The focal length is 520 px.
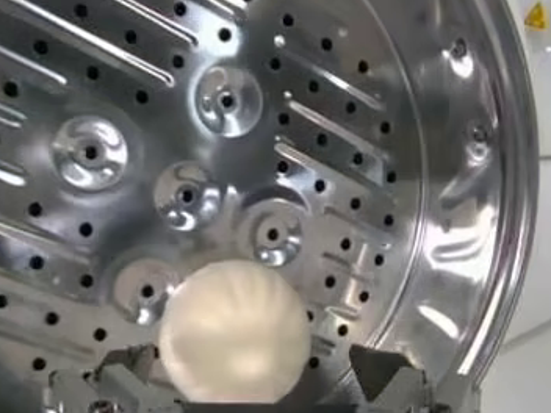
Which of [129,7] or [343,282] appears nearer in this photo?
[129,7]

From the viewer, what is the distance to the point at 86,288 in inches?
9.48

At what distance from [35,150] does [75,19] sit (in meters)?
0.06

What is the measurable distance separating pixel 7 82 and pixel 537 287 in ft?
1.84

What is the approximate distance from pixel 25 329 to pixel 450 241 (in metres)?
0.22

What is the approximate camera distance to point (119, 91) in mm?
241

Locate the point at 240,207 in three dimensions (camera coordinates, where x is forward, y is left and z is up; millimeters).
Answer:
(268, 19, -1)

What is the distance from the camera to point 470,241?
0.900 feet

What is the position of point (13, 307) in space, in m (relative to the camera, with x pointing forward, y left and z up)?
(0.229, 0.122, -0.047)

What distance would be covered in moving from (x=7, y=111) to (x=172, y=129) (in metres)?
0.07

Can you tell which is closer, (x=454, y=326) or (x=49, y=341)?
(x=49, y=341)

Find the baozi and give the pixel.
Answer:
(232, 354)

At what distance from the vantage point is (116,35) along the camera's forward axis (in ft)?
0.78

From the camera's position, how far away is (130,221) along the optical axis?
9.71 inches

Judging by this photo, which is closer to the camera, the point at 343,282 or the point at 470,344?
the point at 470,344

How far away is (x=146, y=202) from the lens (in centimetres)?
24.9

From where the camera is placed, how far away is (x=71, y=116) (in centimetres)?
23.3

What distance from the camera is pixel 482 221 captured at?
0.27 meters
